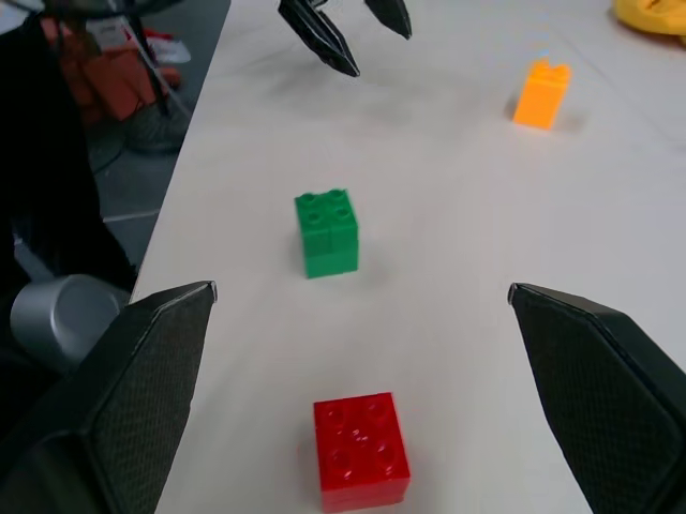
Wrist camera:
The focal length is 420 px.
From where the camera stands, is the surface at [637, 439] or the surface at [515, 297] closer? Reply in plain English.
=> The nearer one is the surface at [637, 439].
Say which is nearer to the lens: the surface at [586, 377] or the red cube. Reply in plain English.
=> The surface at [586, 377] is closest.
